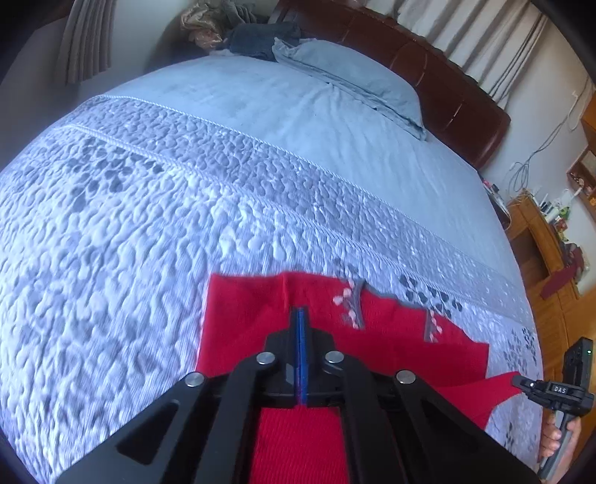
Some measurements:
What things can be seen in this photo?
Bed, headboard, pillow, quilted bedspread, red garment, curtains, wooden furniture, cables, another gripper, a hand
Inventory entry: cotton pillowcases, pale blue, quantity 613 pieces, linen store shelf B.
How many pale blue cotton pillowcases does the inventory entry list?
613 pieces
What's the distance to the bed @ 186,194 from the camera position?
27.2 centimeters
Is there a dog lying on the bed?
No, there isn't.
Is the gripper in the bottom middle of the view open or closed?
The gripper looks closed, with its jaws together.
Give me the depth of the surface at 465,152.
121.0 centimeters
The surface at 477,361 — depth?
28.9 centimeters
